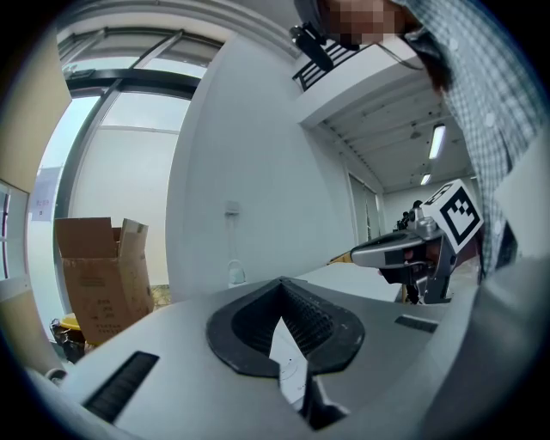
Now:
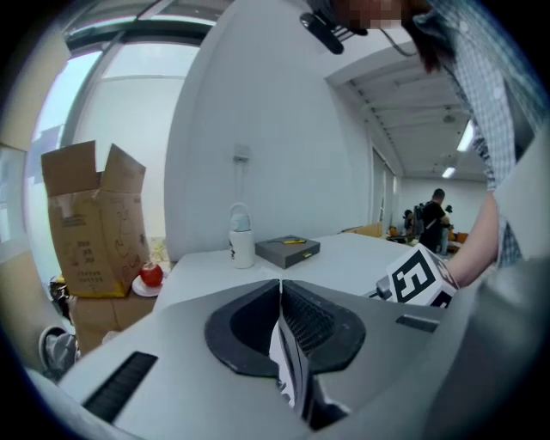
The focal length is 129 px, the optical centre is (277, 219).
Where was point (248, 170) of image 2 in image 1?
[239, 223]
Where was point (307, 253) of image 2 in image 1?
hidden
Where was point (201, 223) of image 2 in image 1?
[201, 273]
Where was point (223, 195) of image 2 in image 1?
[219, 247]
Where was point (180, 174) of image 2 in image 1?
[179, 233]
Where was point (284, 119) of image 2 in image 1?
[266, 171]
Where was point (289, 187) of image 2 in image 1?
[275, 231]
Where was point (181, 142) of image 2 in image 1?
[178, 203]
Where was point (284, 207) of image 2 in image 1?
[273, 250]
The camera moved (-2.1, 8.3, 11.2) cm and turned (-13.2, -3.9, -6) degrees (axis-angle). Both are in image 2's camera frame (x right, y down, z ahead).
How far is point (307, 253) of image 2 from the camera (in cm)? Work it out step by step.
Match in image 1: hidden, so can't triangulate
Depth by eye: about 50.2 cm
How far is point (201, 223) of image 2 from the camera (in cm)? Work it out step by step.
Match in image 1: (201, 273)
Lens distortion: too large to triangulate
Depth by eye: about 57.4 cm
